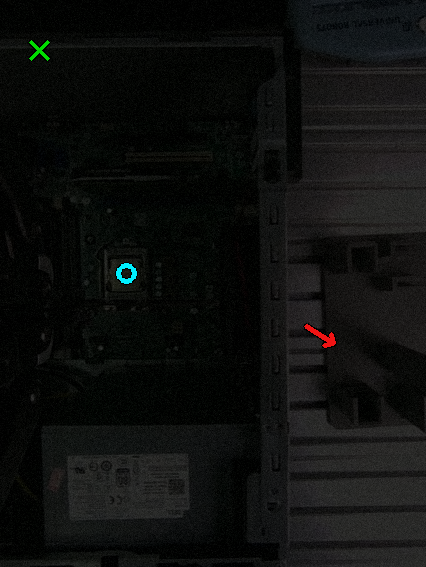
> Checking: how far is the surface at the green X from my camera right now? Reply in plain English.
Roughly 217mm.
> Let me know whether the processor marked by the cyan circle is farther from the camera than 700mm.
No
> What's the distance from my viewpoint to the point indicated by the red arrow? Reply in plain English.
Around 376mm.
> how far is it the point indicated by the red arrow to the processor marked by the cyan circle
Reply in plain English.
I'd say 230mm.
